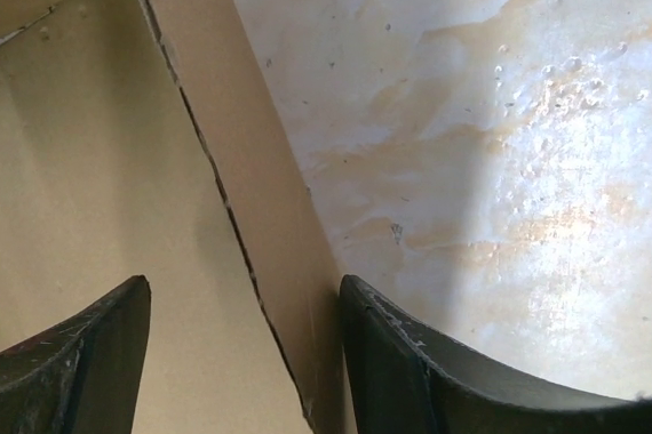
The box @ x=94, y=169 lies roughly 7.7 cm from the fingertips.
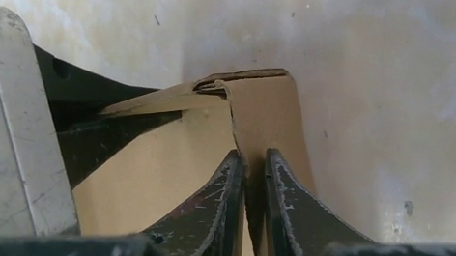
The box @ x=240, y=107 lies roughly 2.0 cm from the fingertips.
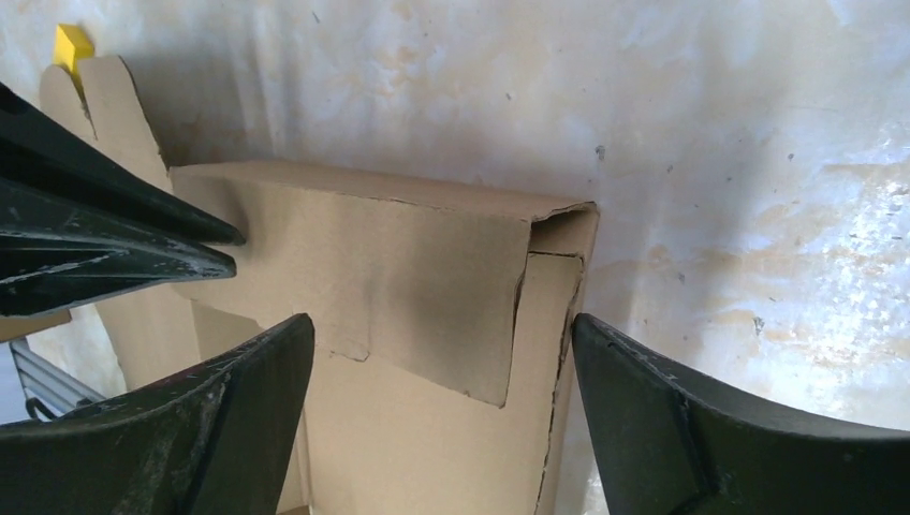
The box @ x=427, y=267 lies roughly 1.9 cm from the fingertips.
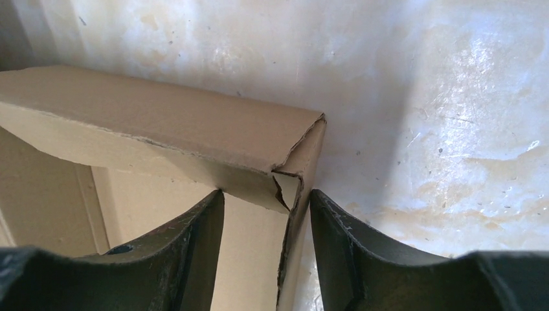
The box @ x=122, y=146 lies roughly 7.3 cm from the fingertips.
